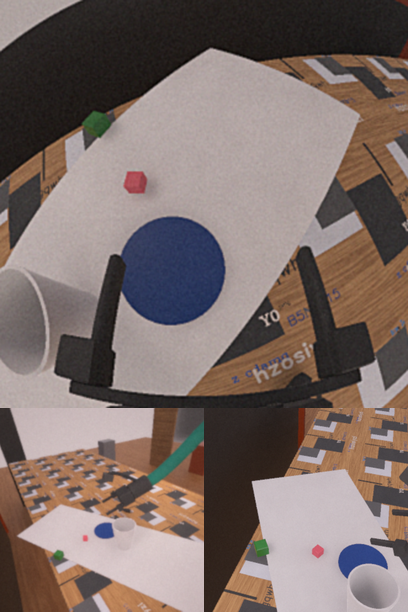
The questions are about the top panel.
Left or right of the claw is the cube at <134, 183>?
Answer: Left.
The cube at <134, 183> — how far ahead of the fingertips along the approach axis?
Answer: 4.2 in.
